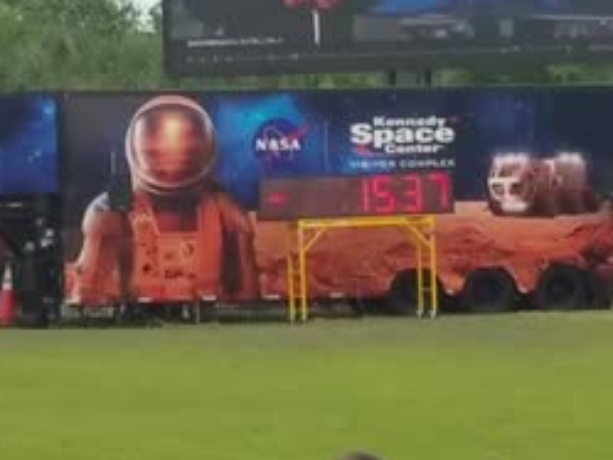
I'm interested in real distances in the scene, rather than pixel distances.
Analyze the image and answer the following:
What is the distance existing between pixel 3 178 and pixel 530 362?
13117 millimetres

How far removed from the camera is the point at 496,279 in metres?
40.7

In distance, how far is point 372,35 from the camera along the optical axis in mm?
43965

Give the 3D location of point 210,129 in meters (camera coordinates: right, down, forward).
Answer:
(-1.49, -1.56, 39.42)

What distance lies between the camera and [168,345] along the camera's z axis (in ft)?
105

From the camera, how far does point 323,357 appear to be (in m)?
29.0

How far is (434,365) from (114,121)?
493 inches

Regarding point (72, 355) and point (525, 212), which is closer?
point (72, 355)

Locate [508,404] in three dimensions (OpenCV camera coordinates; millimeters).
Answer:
(1799, 1559, 22701)

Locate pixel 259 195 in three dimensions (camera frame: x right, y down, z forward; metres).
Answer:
(-0.73, -0.54, 39.51)

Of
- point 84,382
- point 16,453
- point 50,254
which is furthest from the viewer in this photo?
point 50,254

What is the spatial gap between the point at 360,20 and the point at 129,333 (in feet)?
34.1

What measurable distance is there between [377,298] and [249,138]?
3.30 meters

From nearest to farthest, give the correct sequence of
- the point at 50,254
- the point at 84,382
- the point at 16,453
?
the point at 16,453
the point at 84,382
the point at 50,254

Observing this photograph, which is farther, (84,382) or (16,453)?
(84,382)

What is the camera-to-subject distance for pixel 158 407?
74.7 ft

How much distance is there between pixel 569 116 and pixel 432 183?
2891 mm

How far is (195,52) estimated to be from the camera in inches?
1707

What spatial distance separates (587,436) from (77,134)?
20.2 m

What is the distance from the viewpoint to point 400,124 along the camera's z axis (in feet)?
133

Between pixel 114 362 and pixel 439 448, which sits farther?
pixel 114 362

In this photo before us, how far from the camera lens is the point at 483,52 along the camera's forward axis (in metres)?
44.5

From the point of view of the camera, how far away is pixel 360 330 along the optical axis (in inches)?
1366
